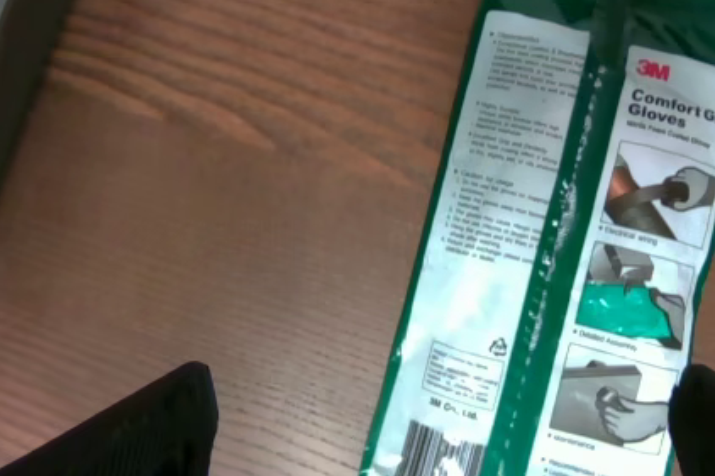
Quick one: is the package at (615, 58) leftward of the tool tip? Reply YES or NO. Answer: NO.
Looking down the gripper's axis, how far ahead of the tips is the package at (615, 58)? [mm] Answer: 189
